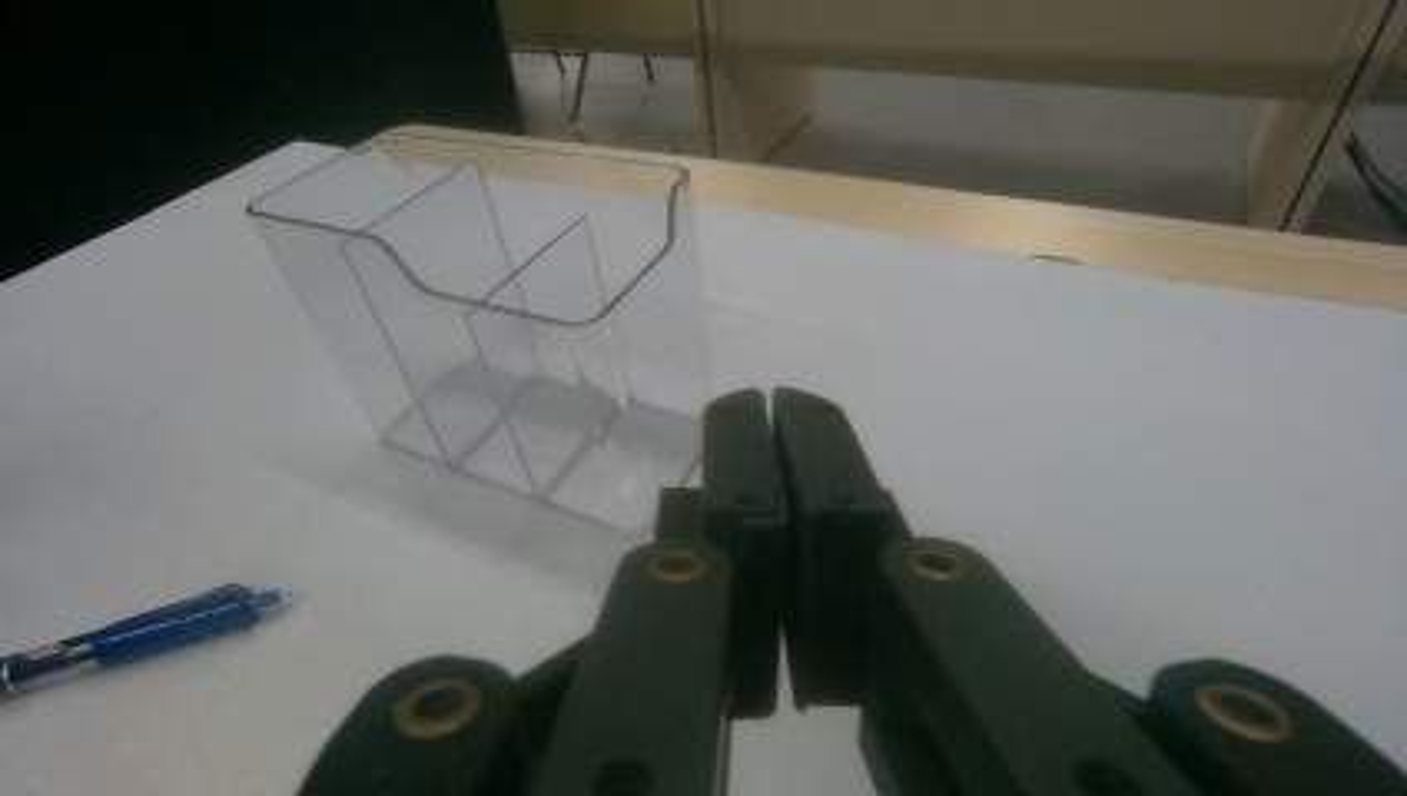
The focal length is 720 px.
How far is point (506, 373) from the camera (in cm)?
20.6
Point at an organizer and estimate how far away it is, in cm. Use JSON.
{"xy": [489, 263], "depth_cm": 26.8}
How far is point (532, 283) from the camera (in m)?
0.231
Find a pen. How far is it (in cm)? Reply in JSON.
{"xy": [227, 608], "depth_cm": 22.1}
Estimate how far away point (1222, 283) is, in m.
0.340
